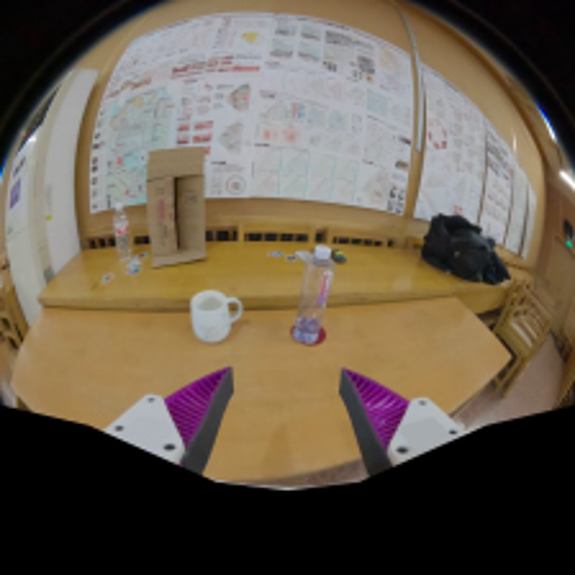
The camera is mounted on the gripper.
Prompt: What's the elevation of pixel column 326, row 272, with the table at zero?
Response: It's 198 mm up.

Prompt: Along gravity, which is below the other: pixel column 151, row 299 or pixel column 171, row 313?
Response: It's pixel column 171, row 313.

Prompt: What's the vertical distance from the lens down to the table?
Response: The camera is at 390 mm.

